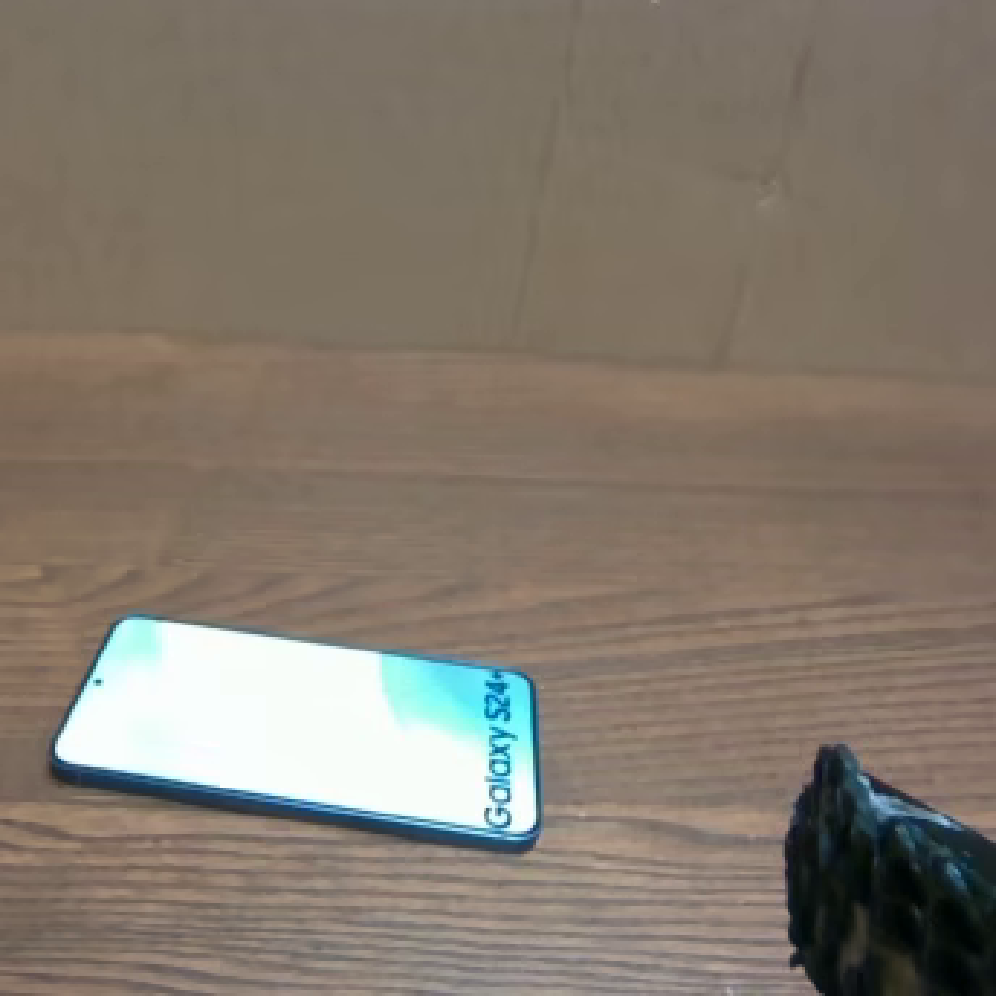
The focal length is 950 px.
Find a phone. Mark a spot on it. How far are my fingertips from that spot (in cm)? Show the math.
Where the fingertips would meet: pixel (352, 810), depth ≈ 9.5 cm
Phone: pixel (227, 719), depth ≈ 31.8 cm
Forward = object depth - fingertip depth = 31.8 - 9.5 = 22.3 cm
Right of the fingertips ≈ -4.5 cm
Down from the fingertips ≈ 4.8 cm
Total distance = √(forward² + right² + down²) = √(22.3² + (-4.5)² + 4.8²) = 23.3 cm
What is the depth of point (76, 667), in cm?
34.7
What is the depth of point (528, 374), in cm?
60.8
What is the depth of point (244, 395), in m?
0.551
